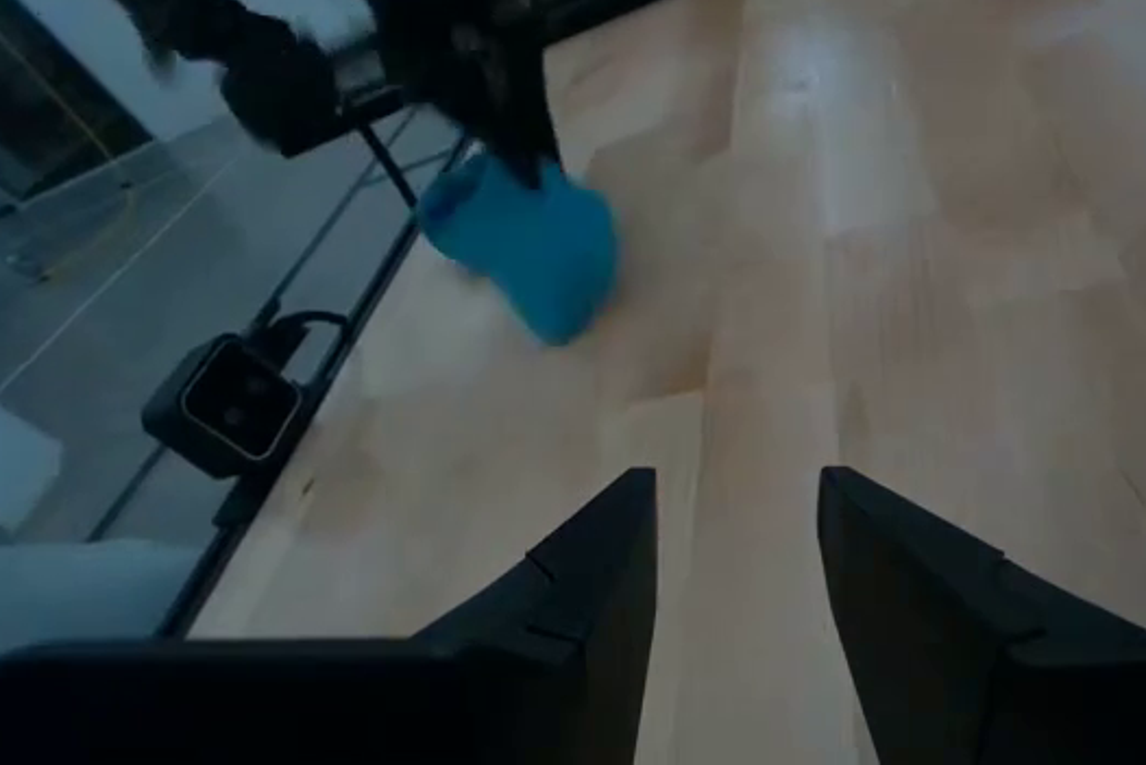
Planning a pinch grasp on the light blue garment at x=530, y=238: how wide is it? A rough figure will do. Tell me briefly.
The estimated width of the light blue garment at x=530, y=238 is 55 millimeters.
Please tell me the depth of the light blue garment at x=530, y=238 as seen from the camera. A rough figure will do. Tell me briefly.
From the lens, the light blue garment at x=530, y=238 is about 288 millimeters away.
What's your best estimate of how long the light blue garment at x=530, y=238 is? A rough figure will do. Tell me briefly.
The object referred to as the light blue garment at x=530, y=238 is roughly 82 millimeters long.
